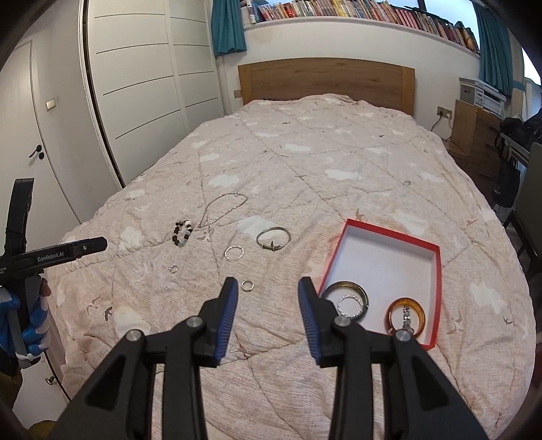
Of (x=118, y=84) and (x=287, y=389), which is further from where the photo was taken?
(x=118, y=84)

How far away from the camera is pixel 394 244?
35.7 centimetres

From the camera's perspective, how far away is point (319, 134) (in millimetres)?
918

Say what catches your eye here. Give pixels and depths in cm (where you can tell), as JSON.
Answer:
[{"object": "chain necklace", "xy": [223, 206]}, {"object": "beaded bracelet", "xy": [182, 232]}, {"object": "dark bangle", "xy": [358, 291]}, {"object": "dresser", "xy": [474, 125]}, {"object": "wooden headboard", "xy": [325, 81], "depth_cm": 137.4}, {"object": "metal bangle", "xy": [273, 238]}]

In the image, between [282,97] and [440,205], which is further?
[282,97]

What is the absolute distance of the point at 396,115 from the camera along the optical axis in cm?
103.2

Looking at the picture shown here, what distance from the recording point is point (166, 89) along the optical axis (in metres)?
1.132

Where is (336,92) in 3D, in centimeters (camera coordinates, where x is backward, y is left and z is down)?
(-140.6, -56.9, -113.3)

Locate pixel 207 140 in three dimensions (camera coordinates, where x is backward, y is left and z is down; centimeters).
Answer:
(-100.1, 31.7, -46.2)

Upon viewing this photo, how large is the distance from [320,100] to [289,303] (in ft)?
4.650

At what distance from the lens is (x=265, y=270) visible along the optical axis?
0.364 m

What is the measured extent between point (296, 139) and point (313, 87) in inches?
39.90

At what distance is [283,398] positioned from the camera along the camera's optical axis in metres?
0.198

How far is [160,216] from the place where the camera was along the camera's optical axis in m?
0.518

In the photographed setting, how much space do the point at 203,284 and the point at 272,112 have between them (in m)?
1.277

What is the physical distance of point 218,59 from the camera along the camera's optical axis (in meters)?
1.531

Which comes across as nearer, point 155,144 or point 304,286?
point 304,286

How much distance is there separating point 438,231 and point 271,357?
44.6 centimetres
